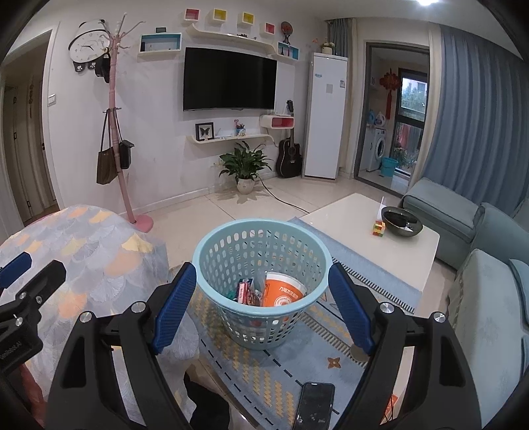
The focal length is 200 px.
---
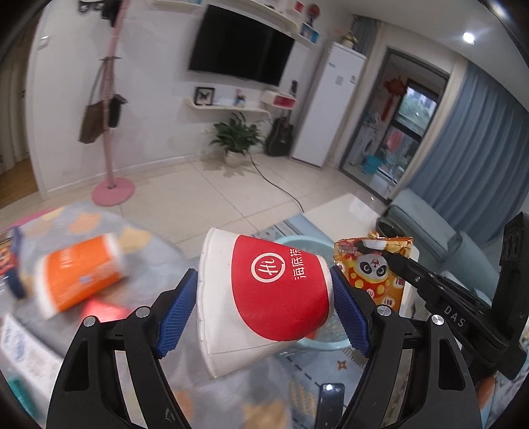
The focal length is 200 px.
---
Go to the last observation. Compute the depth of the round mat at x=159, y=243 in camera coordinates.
9.4 in
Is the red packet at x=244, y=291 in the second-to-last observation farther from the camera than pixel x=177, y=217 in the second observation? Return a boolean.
False
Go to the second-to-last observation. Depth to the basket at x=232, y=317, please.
13.2 in
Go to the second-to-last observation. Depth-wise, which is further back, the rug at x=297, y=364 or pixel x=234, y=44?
Pixel x=234, y=44
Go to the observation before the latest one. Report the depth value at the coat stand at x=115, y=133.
43.3 in
